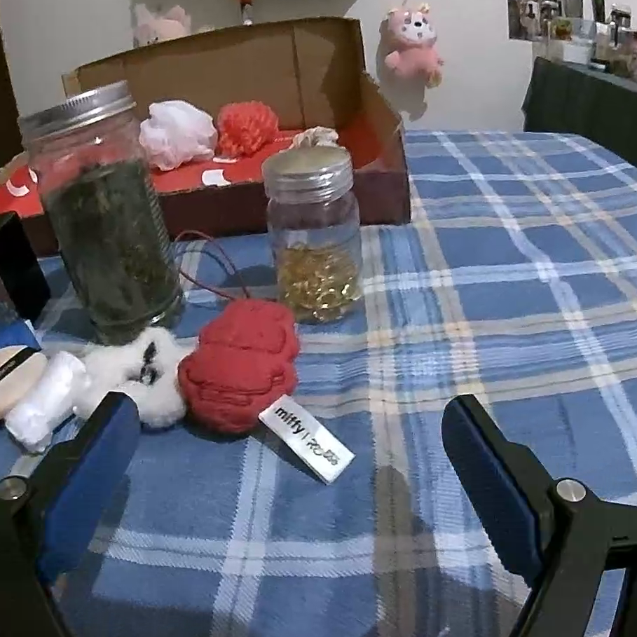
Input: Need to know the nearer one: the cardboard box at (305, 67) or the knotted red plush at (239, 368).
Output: The knotted red plush.
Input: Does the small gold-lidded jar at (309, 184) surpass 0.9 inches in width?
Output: Yep.
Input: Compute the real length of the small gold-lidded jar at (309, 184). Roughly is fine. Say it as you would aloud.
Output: Three inches.
